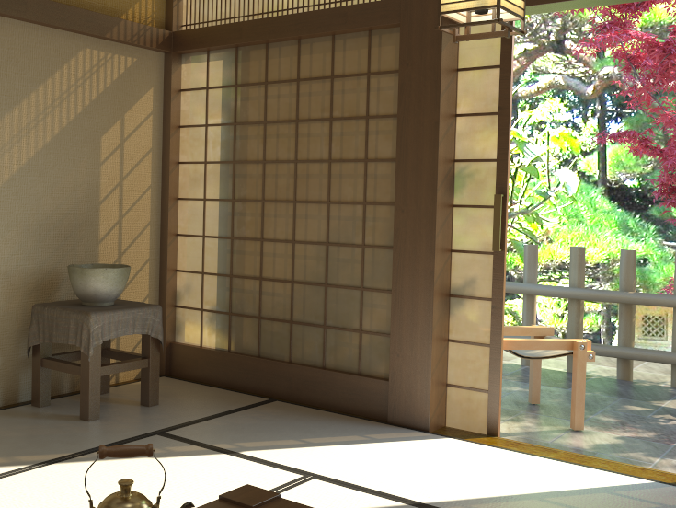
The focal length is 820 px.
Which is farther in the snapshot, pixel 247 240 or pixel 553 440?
pixel 247 240

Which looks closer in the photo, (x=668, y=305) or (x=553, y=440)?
(x=553, y=440)

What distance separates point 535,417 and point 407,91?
2280 mm

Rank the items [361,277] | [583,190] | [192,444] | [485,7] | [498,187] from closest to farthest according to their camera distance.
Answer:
1. [485,7]
2. [192,444]
3. [498,187]
4. [361,277]
5. [583,190]

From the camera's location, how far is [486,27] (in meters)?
4.42

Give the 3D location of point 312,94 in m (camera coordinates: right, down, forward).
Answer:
(-0.16, -0.97, 4.95)

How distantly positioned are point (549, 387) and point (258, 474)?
3.22 m

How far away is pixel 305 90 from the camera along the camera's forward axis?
4.97m

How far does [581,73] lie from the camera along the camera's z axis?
9.95 meters

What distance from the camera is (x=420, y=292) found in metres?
4.47

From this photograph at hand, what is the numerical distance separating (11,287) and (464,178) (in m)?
2.67

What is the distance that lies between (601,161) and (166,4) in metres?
6.23

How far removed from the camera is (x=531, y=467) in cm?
392

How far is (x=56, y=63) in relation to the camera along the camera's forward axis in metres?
4.80

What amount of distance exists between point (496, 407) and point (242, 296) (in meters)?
1.78

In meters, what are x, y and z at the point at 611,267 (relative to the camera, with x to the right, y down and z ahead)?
(3.25, 0.16, 9.96)

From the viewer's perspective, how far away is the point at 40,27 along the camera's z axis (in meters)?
4.69

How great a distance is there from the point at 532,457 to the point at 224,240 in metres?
2.40

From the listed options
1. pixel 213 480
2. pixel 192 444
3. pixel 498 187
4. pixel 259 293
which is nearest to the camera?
pixel 213 480

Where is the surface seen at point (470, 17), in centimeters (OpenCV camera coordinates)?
(45, -81, 281)

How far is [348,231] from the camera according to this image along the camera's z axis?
483 cm

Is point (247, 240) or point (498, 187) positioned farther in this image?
point (247, 240)

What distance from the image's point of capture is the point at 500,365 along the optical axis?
14.6ft
